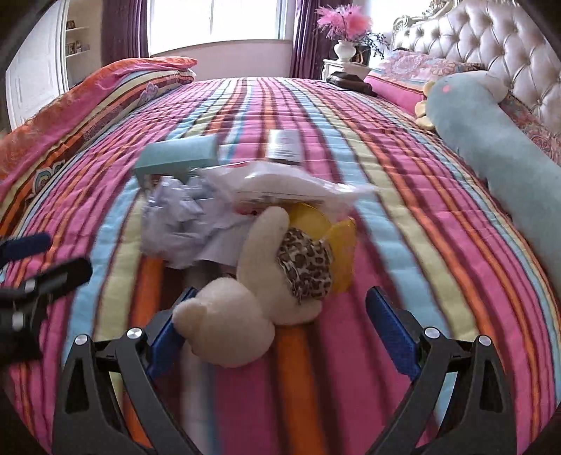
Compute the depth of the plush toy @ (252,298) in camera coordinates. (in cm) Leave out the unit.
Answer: 9.9
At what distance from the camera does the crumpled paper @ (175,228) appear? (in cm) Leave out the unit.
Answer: 12.3
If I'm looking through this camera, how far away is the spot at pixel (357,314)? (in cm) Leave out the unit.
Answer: 13.4
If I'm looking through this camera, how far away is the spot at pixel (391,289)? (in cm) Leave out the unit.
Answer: 14.7
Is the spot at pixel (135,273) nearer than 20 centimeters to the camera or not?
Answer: yep
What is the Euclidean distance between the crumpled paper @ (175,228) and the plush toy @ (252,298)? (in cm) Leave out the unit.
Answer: 6.7
